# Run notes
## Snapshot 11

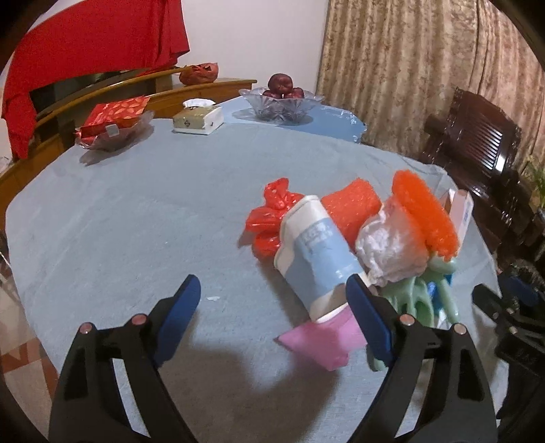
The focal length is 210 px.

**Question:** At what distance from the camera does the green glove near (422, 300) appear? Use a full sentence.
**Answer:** The range from the camera to the green glove near (422, 300) is 13.0 centimeters.

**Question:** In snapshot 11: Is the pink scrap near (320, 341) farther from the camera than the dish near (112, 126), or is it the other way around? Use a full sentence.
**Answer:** Of the pink scrap near (320, 341) and the dish near (112, 126), the one with the larger depth is the dish.

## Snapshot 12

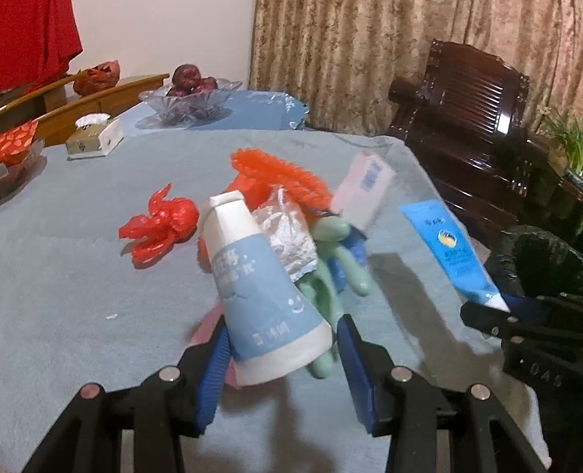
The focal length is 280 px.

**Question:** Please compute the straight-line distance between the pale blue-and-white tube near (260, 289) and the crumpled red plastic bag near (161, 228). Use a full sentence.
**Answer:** Taking depth into account, the pale blue-and-white tube near (260, 289) and the crumpled red plastic bag near (161, 228) are 19.0 centimeters apart.

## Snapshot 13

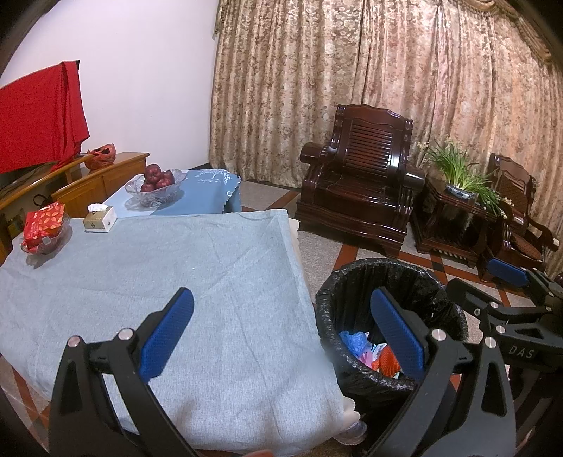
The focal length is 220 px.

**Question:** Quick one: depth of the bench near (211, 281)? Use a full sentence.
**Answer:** The z-distance from the camera to the bench near (211, 281) is 43.8 centimeters.

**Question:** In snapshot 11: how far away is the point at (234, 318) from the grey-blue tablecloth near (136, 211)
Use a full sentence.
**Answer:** Going straight from the grey-blue tablecloth near (136, 211) to the point at (234, 318) covers 21.1 centimeters.

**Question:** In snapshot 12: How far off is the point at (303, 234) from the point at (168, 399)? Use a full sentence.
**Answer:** A string stretched from the point at (168, 399) to the point at (303, 234) would measure 12.1 centimeters.

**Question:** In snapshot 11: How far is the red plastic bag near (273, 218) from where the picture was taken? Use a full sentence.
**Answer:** The red plastic bag near (273, 218) sits 20.0 centimeters from the camera.

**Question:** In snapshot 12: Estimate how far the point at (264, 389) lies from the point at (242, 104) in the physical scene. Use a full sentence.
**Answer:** The straight-line distance between the point at (242, 104) and the point at (264, 389) is 82.9 centimeters.

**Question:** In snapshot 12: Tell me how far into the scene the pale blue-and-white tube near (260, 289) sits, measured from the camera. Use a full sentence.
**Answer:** The pale blue-and-white tube near (260, 289) appears at a camera distance of 10.9 centimeters.

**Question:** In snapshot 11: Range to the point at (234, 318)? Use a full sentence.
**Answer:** Relative to the camera, the point at (234, 318) sits at a depth of 16.4 centimeters.

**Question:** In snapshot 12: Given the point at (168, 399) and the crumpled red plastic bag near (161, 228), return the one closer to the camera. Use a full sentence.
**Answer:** Between the point at (168, 399) and the crumpled red plastic bag near (161, 228), the one that comes first in depth is the point at (168, 399).

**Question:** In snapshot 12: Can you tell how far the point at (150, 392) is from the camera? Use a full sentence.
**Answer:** From where the picture was taken, the point at (150, 392) is about 6.2 centimeters away.

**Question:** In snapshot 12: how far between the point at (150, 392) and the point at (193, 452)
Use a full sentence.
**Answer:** The segment joining the point at (150, 392) and the point at (193, 452) has a length of 11.3 centimeters.

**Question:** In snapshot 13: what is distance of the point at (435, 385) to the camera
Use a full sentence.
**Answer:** From the lens, the point at (435, 385) is about 4.1 centimeters away.

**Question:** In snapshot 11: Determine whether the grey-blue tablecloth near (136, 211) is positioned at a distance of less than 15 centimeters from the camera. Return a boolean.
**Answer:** false

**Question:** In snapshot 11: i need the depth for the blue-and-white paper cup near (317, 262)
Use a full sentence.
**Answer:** From the lens, the blue-and-white paper cup near (317, 262) is about 13.3 centimeters away.

